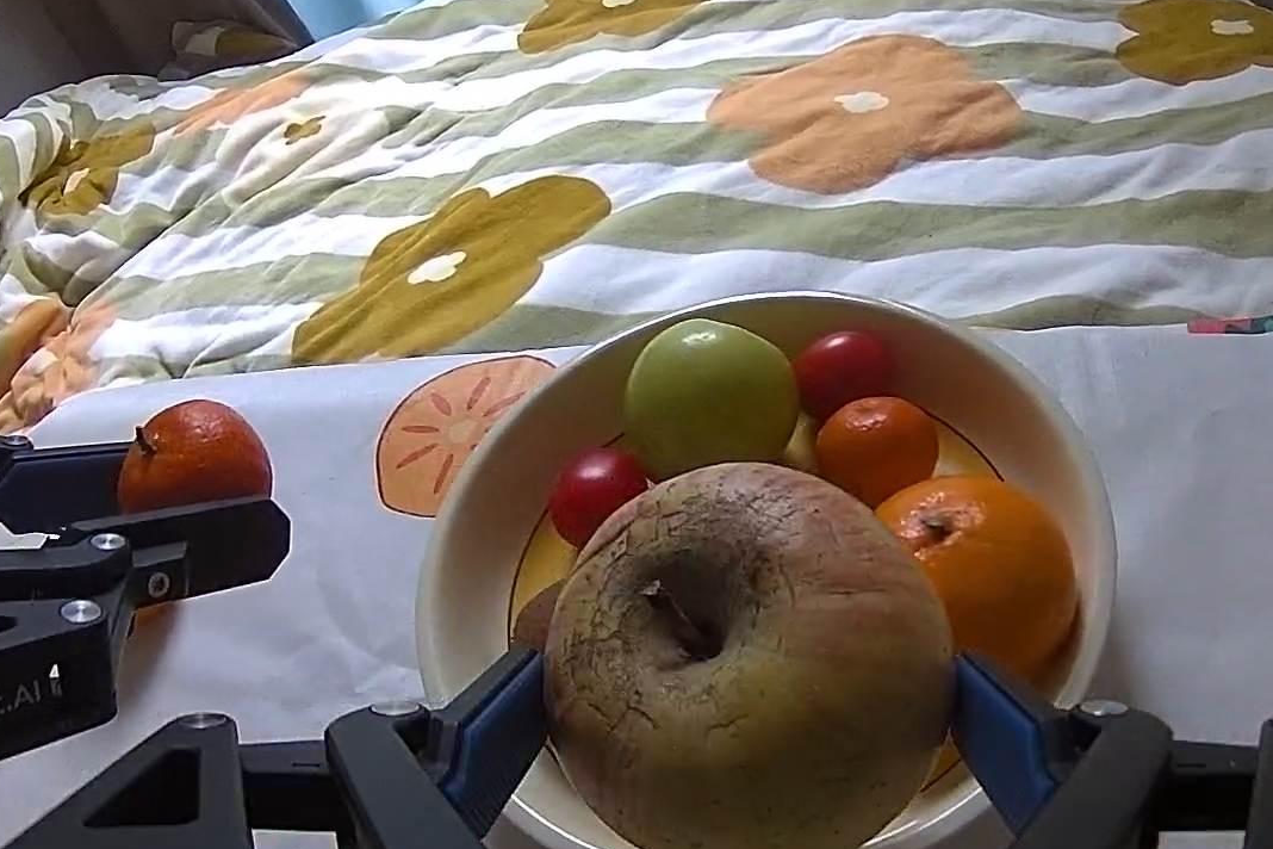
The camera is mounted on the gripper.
<question>Reading the picture as a north-up map, is the green apple at 706,395 further south than the large russet apple at 745,648?</question>
<answer>no</answer>
<question>Would the large russet apple at 745,648 need a longer hook than the green apple at 706,395 to pull it in to the camera?</question>
<answer>no</answer>
